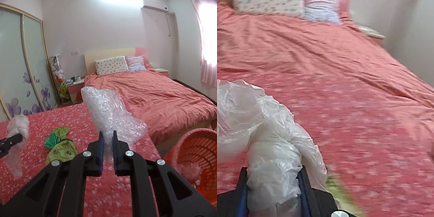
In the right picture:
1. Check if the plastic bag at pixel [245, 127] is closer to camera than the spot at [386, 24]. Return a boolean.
true
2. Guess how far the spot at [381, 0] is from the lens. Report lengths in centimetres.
282.6 centimetres
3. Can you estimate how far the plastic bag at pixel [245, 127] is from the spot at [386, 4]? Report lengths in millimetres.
3257 millimetres
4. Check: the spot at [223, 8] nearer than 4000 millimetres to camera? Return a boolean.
true
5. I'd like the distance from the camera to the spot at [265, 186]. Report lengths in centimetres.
9.8 centimetres
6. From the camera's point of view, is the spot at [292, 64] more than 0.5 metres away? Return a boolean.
true
